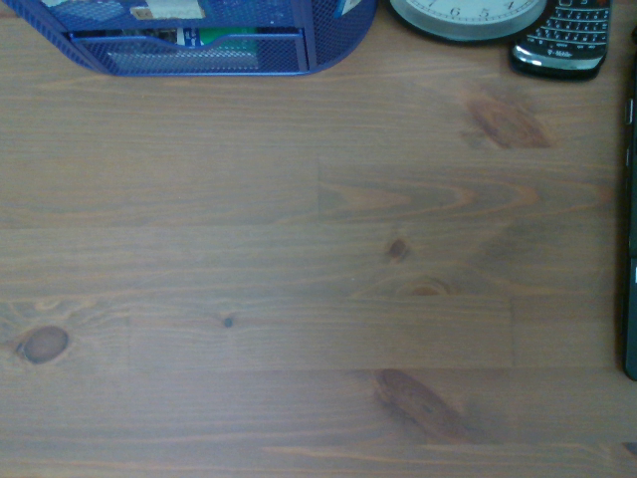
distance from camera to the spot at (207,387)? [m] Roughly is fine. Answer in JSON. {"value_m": 0.41}
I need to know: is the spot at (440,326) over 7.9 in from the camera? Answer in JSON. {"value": true}
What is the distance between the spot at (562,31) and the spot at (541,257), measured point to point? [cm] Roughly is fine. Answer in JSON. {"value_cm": 15}
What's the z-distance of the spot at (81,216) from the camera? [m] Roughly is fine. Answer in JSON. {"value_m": 0.42}
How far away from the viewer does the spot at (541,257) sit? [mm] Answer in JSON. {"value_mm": 410}
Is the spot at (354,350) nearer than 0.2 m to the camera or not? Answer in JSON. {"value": false}
